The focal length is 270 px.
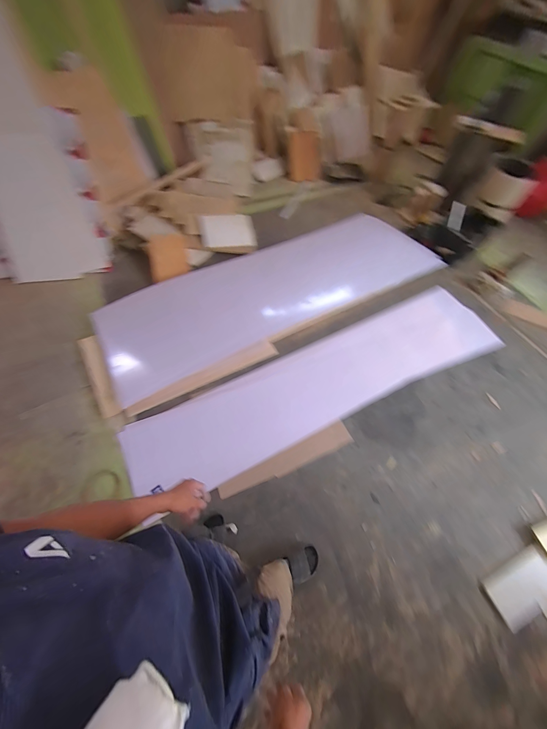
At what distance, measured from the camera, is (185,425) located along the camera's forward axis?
4.803 feet

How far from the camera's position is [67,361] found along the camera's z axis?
5.318ft

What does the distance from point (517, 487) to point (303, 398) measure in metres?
1.142

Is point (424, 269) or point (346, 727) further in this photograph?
point (424, 269)

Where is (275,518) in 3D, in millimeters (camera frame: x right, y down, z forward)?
(11, 718, 1267)

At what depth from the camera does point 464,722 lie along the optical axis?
0.996 meters

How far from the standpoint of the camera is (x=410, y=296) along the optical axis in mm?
2025

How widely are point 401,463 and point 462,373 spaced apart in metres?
0.683

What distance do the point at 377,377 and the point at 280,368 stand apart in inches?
23.64

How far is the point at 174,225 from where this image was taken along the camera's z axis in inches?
87.65

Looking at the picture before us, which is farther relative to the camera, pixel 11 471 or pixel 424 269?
pixel 424 269

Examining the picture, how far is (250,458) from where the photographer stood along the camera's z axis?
1.392 metres

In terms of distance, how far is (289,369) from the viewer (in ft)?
5.378

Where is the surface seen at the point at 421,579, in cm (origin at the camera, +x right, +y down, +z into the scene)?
(66.9, 97.0, 122.3)

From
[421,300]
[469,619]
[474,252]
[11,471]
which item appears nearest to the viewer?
[469,619]

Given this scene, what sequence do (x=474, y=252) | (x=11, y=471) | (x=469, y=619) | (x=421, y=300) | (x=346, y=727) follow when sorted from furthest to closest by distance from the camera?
1. (x=474, y=252)
2. (x=421, y=300)
3. (x=11, y=471)
4. (x=469, y=619)
5. (x=346, y=727)

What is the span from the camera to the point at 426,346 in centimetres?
183.8

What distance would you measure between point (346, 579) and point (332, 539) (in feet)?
0.623

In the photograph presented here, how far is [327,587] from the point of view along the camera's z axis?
1.143m

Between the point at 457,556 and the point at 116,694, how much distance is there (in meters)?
1.554

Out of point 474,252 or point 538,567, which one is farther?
point 474,252

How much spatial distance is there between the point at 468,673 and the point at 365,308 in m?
1.858

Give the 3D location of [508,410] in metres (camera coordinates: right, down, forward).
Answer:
(1.402, 0.272, 1.621)
